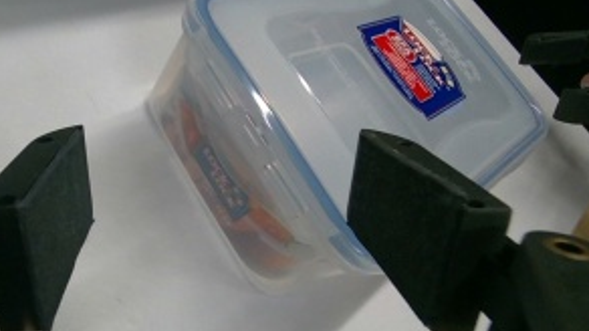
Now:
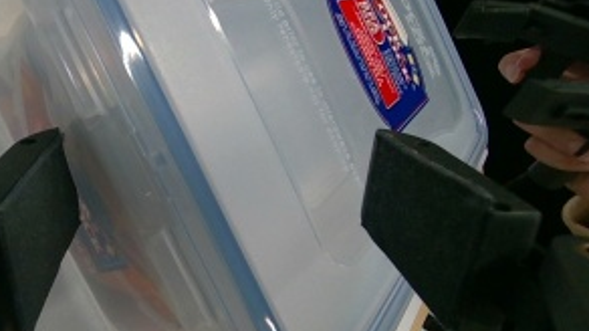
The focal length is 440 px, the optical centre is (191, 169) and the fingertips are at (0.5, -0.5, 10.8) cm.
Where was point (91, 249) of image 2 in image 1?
[228, 207]
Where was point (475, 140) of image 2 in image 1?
[532, 126]
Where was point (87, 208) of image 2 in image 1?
[224, 177]
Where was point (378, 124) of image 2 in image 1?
[412, 113]
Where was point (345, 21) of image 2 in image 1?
[380, 50]
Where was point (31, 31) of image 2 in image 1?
[187, 76]
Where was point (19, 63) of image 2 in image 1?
[178, 101]
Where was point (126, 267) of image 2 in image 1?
[250, 209]
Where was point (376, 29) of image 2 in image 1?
[408, 52]
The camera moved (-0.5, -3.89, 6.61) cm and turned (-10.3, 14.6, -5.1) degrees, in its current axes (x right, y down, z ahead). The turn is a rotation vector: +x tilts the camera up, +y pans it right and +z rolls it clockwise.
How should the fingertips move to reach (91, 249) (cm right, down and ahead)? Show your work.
Same point in image 1: (228, 207)
Lens distortion: small
With the camera's turn undone = (228, 207) rotated by (10.3, -14.6, 5.1) degrees = (115, 125)
Disparity in y = 125 - 249 = -124 px
Pixels from centre = 125 - 169 = -44 px
Depth = (focal length · move down - pixels from centre · move ahead) / disparity = (440 · (-3.89) - (-44) · 6.61) / (-124) = (-1711.6 - (-290.84)) / (-124) = -1420.76 / (-124) = 11.5 cm
Right of the camera = (x - centre x) · depth / focal length = (91 - 191) · 11.5 / 440 = -2.6 cm
Down from the camera = (y - centre y) · depth / focal length = (249 - 169) · 11.5 / 440 = 2.1 cm
From the fingertips = (right, down, depth) - fingertips = (-2.6, 2.1, 11.5) - (0.5, -0.5, 10.8) = (-3.1, 2.6, 0.7) cm
Between the fingers? no
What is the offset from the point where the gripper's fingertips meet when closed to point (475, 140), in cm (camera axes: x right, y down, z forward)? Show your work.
Same point in image 1: (532, 126)
Lens distortion: small
With the camera's turn undone = (532, 126) rotated by (10.3, -14.6, 5.1) degrees = (391, 79)
Disparity in x = 391 - 475 = -84 px
Pixels from centre = 391 - 191 = 200 px
Depth = (focal length · move right - pixels from centre · move ahead) / disparity = (440 · (-0.5) - 200 · 6.61) / (-84) = (-220 - 1322) / (-84) = -1542 / (-84) = 18.4 cm
Right of the camera = (x - centre x) · depth / focal length = (475 - 191) · 18.4 / 440 = 11.9 cm
Down from the camera = (y - centre y) · depth / focal length = (140 - 169) · 18.4 / 440 = -1.2 cm
From the fingertips = (right, down, depth) - fingertips = (11.9, -1.2, 18.4) - (0.5, -0.5, 10.8) = (11.4, -0.7, 7.6) cm
Between the fingers? no
